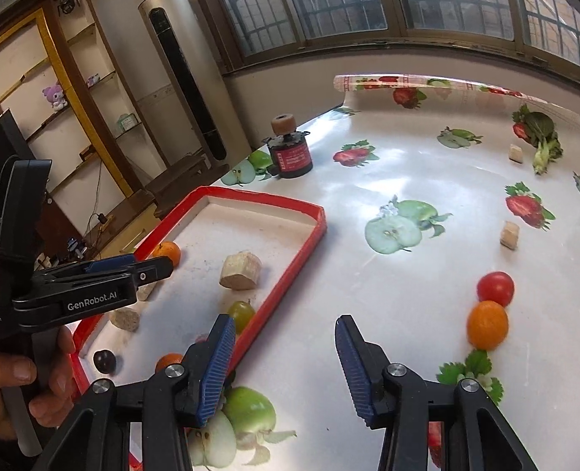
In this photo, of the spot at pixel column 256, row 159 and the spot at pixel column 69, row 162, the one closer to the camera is the spot at pixel column 256, row 159.
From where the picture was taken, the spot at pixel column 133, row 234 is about 1.55 metres away.
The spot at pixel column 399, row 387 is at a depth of 0.07 metres.
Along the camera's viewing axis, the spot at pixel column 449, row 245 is 0.22 metres out.
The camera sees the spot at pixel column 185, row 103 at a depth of 1.63 metres.
